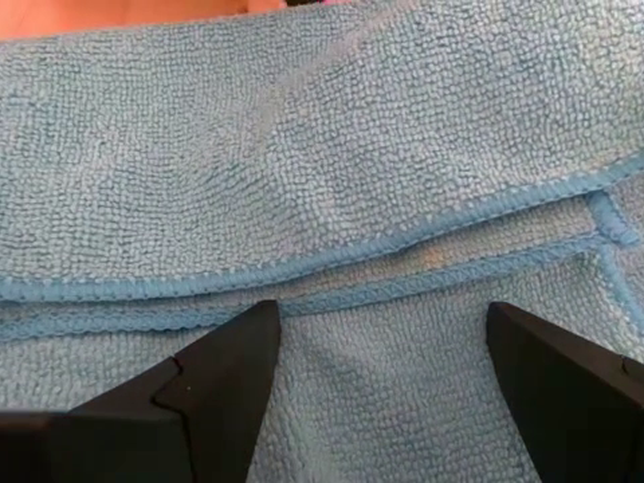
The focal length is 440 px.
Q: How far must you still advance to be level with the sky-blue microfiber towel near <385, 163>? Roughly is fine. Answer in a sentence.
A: The approach-axis offset between the TCP and the sky-blue microfiber towel near <385, 163> is 1 cm.
